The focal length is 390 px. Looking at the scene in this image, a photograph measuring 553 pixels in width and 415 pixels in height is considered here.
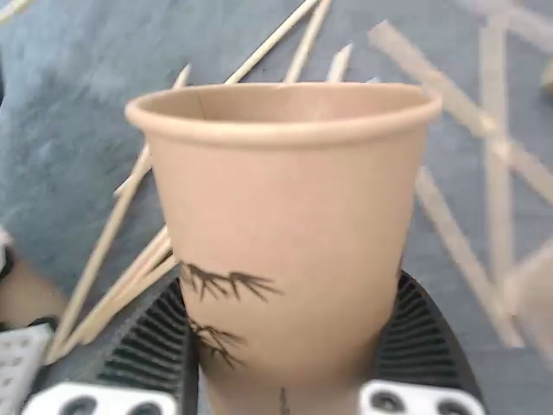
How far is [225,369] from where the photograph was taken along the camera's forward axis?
0.10 metres

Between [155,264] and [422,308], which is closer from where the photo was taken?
[422,308]

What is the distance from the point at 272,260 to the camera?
0.07 meters

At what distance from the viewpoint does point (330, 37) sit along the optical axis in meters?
0.27

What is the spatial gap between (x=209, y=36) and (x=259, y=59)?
1.48 inches

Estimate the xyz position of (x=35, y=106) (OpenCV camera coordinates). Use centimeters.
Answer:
(-16.2, -6.6, 25.4)

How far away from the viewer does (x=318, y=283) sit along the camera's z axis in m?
0.08

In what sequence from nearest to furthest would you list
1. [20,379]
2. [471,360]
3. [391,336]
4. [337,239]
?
1. [337,239]
2. [391,336]
3. [20,379]
4. [471,360]

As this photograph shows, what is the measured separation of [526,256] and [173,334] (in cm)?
24.8

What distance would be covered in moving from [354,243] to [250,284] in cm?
2.2

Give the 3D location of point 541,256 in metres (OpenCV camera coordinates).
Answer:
(0.169, 0.032, 0.258)

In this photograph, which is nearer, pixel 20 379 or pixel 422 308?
pixel 422 308

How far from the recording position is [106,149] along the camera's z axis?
0.828 ft

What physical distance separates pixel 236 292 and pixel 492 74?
0.900 ft

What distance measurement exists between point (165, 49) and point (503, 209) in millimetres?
251

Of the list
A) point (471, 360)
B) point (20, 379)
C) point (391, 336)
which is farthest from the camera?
point (471, 360)

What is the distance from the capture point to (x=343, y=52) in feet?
0.89

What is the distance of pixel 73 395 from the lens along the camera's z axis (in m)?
0.07

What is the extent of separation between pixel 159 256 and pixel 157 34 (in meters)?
0.15

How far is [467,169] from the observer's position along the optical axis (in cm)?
26.5

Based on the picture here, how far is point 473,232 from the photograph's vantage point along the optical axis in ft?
0.85

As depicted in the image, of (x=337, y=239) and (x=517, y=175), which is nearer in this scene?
(x=337, y=239)

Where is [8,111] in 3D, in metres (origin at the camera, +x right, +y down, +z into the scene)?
(-0.180, -0.063, 0.253)
